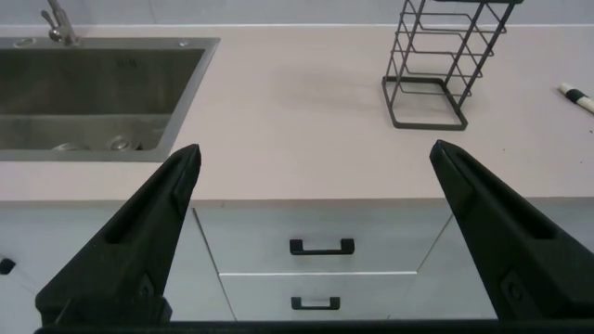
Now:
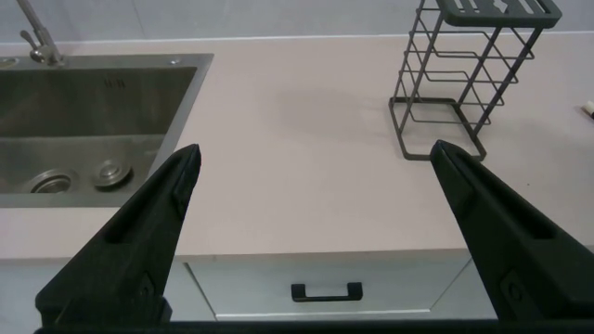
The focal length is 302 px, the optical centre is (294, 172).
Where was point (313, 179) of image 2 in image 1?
[311, 141]
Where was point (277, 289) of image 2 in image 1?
[277, 242]
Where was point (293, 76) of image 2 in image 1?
[294, 58]
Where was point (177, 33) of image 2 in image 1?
[185, 19]
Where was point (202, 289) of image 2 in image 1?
[209, 240]
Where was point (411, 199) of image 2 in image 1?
[399, 159]
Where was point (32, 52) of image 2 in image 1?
[51, 31]
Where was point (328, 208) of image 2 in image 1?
[324, 164]
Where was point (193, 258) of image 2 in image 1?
[201, 203]
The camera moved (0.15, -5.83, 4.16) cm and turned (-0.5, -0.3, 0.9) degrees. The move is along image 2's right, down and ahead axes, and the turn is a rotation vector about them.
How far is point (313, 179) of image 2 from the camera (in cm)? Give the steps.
Match in image 1: (311, 141)
Lens distortion: small
Corrected for the turn = (311, 141) rotated by (0.5, 0.3, -0.9) degrees = (312, 138)
Disparity in y = 138 - 179 = -41 px
Pixels from centre = 138 - 172 = -34 px
Depth = (focal length * move down - pixels from centre * move ahead) / disparity = (302 * (-5.83) - (-34) * 4.16) / (-41) = (-1760.66 - (-141.44)) / (-41) = -1619.22 / (-41) = 39.5 cm
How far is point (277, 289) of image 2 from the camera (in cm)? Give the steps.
Match in image 1: (277, 242)
Lens distortion: small
Corrected for the turn = (277, 242) rotated by (0.5, 0.3, -0.9) degrees = (280, 239)
Disparity in y = 239 - 289 = -50 px
Pixels from centre = 239 - 172 = 67 px
Depth = (focal length * move down - pixels from centre * move ahead) / disparity = (302 * (-5.83) - 67 * 4.16) / (-50) = (-1760.66 - 278.72) / (-50) = -2039.38 / (-50) = 40.8 cm
